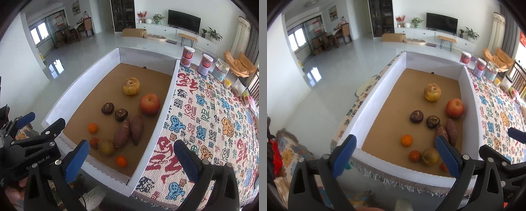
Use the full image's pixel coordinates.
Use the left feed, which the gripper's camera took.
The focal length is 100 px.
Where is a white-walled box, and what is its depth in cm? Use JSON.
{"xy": [163, 120], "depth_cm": 20.6}
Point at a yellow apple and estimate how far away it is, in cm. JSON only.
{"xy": [131, 86], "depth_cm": 33.0}
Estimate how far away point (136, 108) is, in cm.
33.7
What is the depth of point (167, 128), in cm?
29.7
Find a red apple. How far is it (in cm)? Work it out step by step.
Location: (149, 104)
Opposite edges: (139, 103), (160, 103)
Size in the image = 160 - 139 = 21 px
True size: about 6.4 cm
Depth = focal length * true size / size in the image = 100 * 6.4 / 21 = 30.5 cm
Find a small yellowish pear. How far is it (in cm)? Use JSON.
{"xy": [106, 147], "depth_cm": 23.4}
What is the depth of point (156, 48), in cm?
176.1
